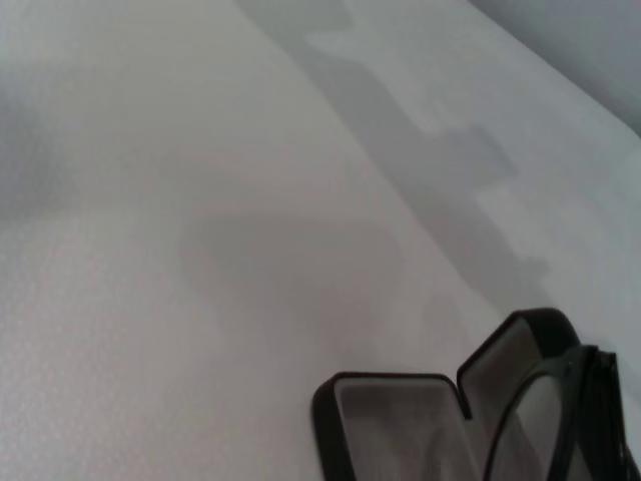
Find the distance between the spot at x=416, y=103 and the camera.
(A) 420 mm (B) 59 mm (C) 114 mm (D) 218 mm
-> A
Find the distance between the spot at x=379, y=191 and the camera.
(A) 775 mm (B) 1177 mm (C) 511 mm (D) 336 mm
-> D
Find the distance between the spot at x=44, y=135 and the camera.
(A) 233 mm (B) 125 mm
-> A
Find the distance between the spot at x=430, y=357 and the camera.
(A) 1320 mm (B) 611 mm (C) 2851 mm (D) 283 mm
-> D
